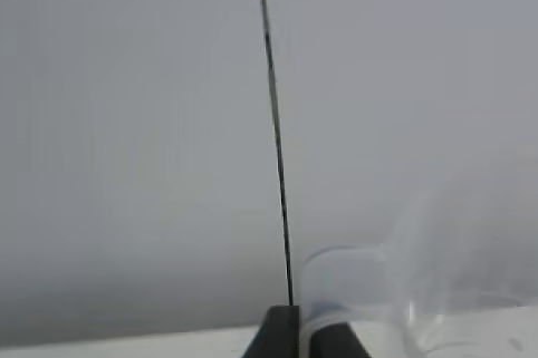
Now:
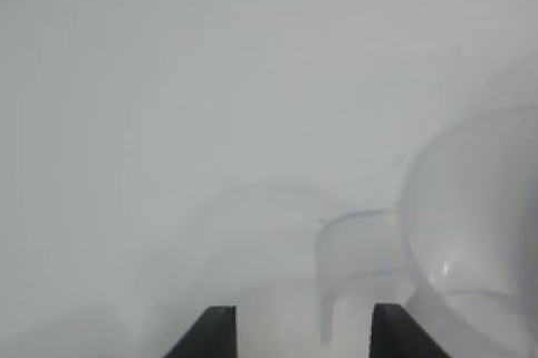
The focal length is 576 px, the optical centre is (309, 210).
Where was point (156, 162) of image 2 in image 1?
out of view
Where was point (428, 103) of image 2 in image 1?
out of view
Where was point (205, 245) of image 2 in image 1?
out of view
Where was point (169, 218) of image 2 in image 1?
out of view
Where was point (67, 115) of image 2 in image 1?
out of view
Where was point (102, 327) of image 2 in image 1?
out of view
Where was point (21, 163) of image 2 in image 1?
out of view
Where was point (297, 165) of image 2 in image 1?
out of view
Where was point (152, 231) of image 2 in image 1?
out of view
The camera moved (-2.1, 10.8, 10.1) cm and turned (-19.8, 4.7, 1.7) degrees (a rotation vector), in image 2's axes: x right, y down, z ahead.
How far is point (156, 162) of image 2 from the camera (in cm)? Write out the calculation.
Match in image 1: out of view, so can't triangulate
Estimated depth: about 25.4 cm
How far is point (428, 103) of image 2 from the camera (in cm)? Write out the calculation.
Match in image 1: out of view, so can't triangulate
Estimated depth: about 27.1 cm
